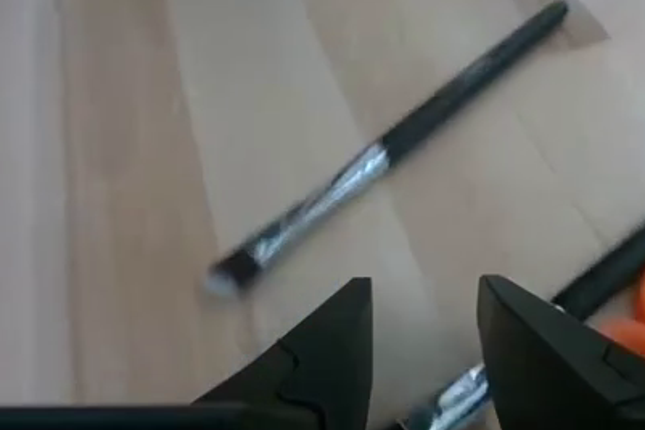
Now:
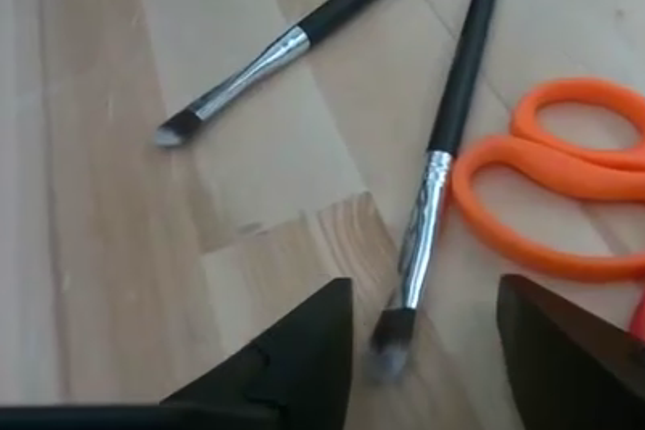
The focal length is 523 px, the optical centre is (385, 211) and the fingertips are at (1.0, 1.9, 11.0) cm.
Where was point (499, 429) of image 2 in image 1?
out of view
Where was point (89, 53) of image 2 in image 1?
[123, 152]
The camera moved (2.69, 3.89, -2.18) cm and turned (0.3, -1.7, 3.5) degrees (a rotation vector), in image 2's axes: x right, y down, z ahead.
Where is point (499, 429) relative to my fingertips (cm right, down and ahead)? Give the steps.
In image 1: out of view, so can't triangulate
Depth ≈ 9.7 cm
Right of the camera = (x − centre x) × depth / focal length = (499 − 385) × 9.7 / 523 = 2.1 cm
Down from the camera = (y − centre y) × depth / focal length = (429 − 211) × 9.7 / 523 = 4.0 cm
From the fingertips = (right, down, depth) − fingertips = (2.1, 4.0, 9.7) − (1.0, 1.9, 11.0) = (1.1, 2.1, -1.3) cm
Between the fingers? maybe
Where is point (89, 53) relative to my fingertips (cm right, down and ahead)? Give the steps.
In image 1: (123, 152)
Lens distortion: small
With the camera's turn undone = (123, 152) rotated by (-0.3, 1.7, -3.5) degrees = (139, 171)
Disparity in y = 171 − 53 = 118 px
Pixels from centre = 171 − 211 = -40 px
Depth = (focal length × move down − pixels from centre × move ahead) / disparity = (523 × 3.89 − (-40) × (-2.18)) / 118 = (2034.47 − 87.2) / 118 = 1947.27 / 118 = 16.5 cm
Right of the camera = (x − centre x) × depth / focal length = (89 − 385) × 16.5 / 523 = -9.3 cm
Down from the camera = (y − centre y) × depth / focal length = (53 − 211) × 16.5 / 523 = -5.0 cm
From the fingertips = (right, down, depth) − fingertips = (-9.3, -5.0, 16.5) − (1.0, 1.9, 11.0) = (-10.3, -6.9, 5.5) cm
Between the fingers? no
